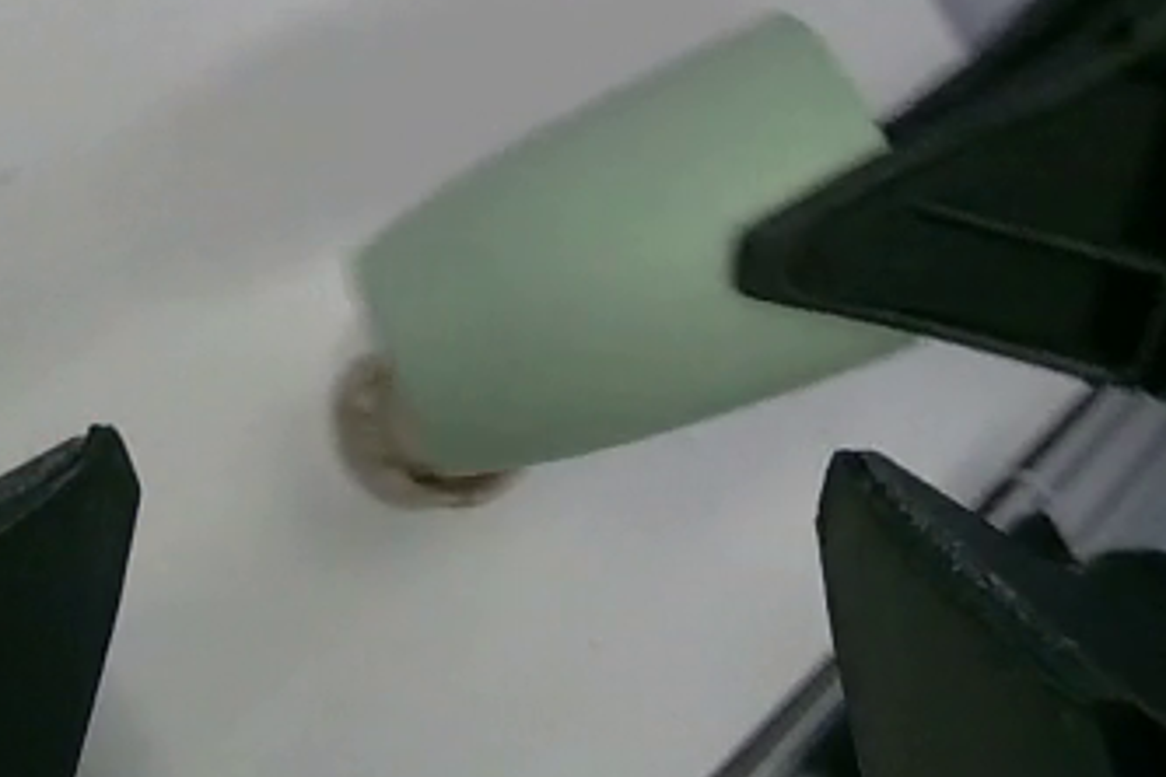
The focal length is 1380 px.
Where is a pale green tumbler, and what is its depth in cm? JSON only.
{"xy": [558, 316], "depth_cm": 26.8}
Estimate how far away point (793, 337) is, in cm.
26.6
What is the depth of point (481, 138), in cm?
59.0
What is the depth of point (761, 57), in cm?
27.1
